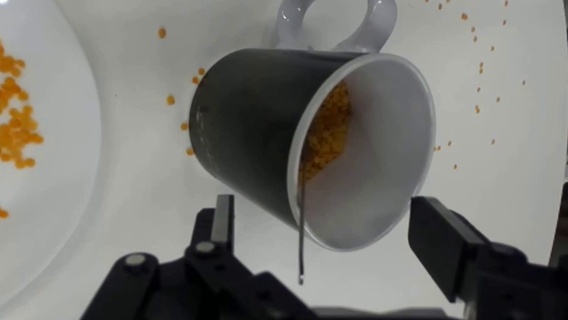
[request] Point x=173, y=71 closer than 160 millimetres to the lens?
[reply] no
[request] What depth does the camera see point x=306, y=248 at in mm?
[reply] about 322 millimetres
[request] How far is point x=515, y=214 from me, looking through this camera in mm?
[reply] about 533 millimetres
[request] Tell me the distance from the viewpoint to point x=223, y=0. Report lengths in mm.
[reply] about 228 millimetres
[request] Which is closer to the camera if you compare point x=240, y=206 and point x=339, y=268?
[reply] point x=240, y=206
